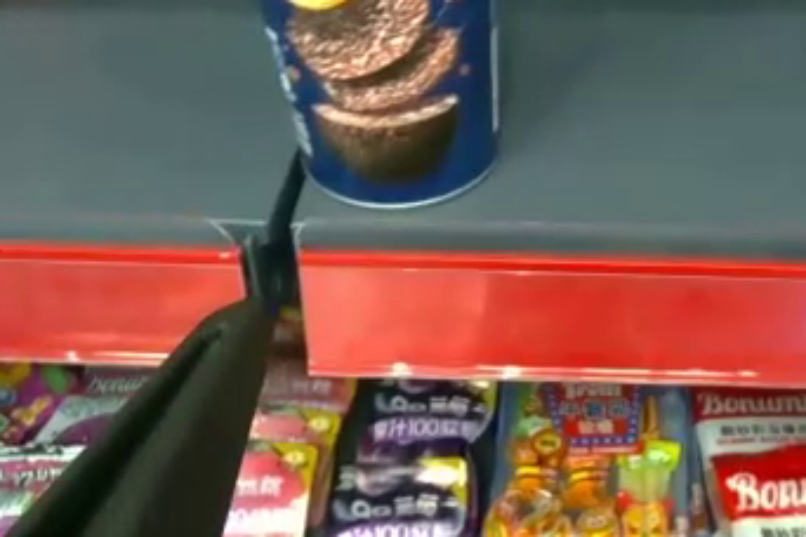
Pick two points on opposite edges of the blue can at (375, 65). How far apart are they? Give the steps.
Physical span ≈ 6.1 cm
Edge pixels: (281, 65), (496, 65)
Span in the image = 496 - 281 = 215 px
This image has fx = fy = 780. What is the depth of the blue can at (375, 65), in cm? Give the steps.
Distance = focal length · physical span / span in the image = 780 · 6.1 / 215 = 22.1 cm
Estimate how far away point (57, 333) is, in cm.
25.4
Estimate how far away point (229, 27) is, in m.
0.314
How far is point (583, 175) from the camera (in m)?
0.250
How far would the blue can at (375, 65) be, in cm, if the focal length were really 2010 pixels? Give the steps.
Distance = focal length · physical span / span in the image = 2010 · 6.1 / 215 = 57.0 cm
